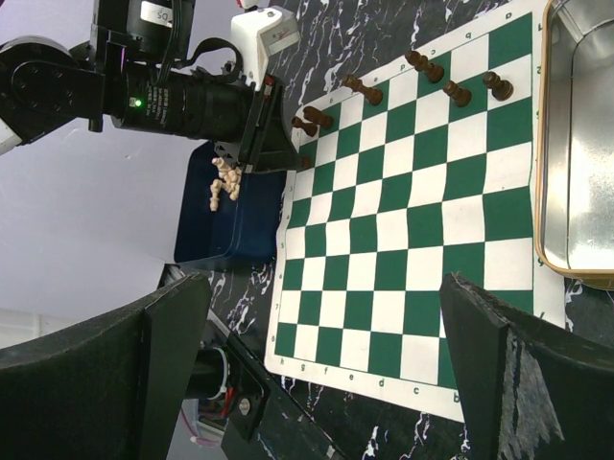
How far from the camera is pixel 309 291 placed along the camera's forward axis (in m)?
0.458

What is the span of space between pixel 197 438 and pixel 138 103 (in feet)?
1.488

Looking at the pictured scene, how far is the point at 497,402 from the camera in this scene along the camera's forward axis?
9.3 cm

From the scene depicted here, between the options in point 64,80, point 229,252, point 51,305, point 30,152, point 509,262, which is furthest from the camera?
point 51,305

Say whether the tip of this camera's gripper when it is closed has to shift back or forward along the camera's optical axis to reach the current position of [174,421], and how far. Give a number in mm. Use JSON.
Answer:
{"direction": "back", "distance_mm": 27}

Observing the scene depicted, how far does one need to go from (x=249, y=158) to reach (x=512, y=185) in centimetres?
24.9

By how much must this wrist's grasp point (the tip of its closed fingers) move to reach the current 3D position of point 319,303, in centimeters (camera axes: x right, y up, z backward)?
(0.9, -5.9, -29.2)

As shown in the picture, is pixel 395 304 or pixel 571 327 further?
pixel 395 304

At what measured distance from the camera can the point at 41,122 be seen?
0.324 meters

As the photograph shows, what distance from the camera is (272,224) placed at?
0.535 meters

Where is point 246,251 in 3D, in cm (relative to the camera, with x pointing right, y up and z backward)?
(-7.2, -2.6, -51.0)

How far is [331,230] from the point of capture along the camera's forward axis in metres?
0.449

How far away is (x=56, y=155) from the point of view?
65.7 centimetres

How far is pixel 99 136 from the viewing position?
0.679 meters

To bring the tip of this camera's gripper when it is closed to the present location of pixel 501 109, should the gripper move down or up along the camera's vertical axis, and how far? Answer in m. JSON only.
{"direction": "up", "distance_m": 0.115}

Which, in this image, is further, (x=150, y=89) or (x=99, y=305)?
(x=99, y=305)

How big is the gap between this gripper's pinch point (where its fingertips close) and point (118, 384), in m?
0.074

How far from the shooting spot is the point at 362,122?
449mm

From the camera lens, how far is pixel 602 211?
0.799 ft

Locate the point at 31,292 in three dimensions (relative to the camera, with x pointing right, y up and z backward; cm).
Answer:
(-43.4, -10.0, -69.3)

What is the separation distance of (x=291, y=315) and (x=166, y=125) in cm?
23.9

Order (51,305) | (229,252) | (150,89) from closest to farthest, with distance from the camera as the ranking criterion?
(150,89) → (229,252) → (51,305)

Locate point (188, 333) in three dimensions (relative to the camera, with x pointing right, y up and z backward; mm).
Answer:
(-37, -32, -133)

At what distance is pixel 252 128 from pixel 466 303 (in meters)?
0.329

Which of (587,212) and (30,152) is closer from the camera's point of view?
(587,212)

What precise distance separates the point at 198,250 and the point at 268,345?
229 mm

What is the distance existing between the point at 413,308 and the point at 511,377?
10.49 inches
